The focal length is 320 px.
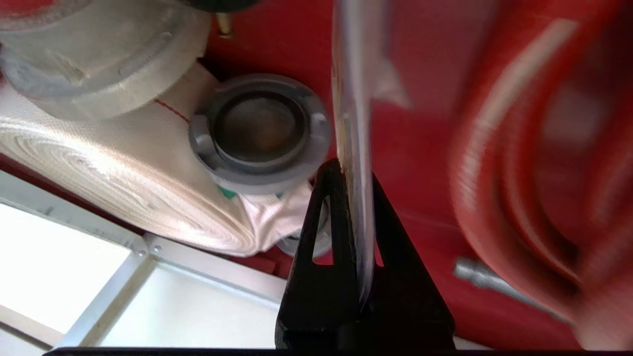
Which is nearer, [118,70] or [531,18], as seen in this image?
[531,18]

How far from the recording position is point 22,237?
0.543 m

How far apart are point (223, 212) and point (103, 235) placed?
19.6 cm

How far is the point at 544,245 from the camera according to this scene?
192 mm

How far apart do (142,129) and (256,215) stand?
12.9cm

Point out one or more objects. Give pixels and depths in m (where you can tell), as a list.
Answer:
- inspection card (350, 99)
- grey coupling (259, 129): 0.258 m

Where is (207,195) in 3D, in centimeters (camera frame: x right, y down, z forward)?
(-9.4, 1.6, 27.3)

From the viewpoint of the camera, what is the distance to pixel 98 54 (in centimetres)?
14.4

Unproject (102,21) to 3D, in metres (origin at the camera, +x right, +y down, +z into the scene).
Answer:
(-0.092, -0.067, 0.137)

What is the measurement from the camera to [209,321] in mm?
398

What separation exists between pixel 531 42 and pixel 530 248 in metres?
0.152

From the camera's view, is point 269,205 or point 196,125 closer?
point 196,125

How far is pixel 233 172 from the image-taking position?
230 millimetres

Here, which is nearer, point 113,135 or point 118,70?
point 118,70

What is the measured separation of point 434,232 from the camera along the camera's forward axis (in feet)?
1.492

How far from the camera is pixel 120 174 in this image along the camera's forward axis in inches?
10.05

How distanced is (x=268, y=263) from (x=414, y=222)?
0.218m

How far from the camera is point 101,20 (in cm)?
13.7
